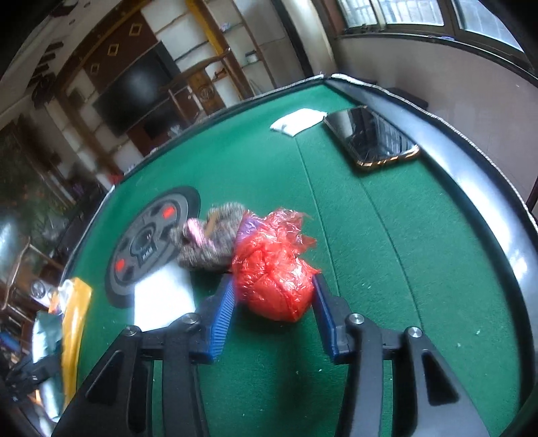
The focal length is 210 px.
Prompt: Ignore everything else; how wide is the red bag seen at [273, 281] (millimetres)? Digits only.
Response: 50

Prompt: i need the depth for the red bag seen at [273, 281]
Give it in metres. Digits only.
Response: 0.10

